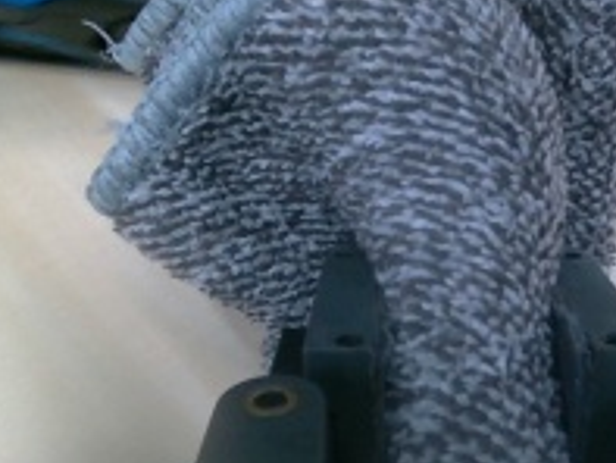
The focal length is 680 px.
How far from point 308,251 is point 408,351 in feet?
0.077

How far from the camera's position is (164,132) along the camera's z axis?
0.089 meters

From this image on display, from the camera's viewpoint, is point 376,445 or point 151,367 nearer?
point 376,445

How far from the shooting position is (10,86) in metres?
0.176

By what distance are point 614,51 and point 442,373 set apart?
5.3cm

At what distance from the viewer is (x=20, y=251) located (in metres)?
0.160

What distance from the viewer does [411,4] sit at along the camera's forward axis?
3.09 inches

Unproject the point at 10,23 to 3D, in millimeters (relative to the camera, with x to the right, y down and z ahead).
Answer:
(-65, -46, 161)

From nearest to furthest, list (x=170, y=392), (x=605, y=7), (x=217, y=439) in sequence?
(x=217, y=439) < (x=605, y=7) < (x=170, y=392)

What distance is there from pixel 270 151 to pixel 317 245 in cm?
1.4

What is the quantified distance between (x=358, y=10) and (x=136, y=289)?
0.092 metres

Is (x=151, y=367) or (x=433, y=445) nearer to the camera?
(x=433, y=445)

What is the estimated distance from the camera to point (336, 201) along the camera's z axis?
84 mm

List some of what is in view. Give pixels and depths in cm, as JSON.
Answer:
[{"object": "bunched grey cloth", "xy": [420, 114], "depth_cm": 7.8}]

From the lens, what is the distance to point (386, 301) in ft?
0.249

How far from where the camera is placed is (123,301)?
0.151m

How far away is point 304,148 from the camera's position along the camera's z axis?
8.5 centimetres

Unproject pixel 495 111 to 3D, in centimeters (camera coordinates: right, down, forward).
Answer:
(2.2, -1.4, 7.7)
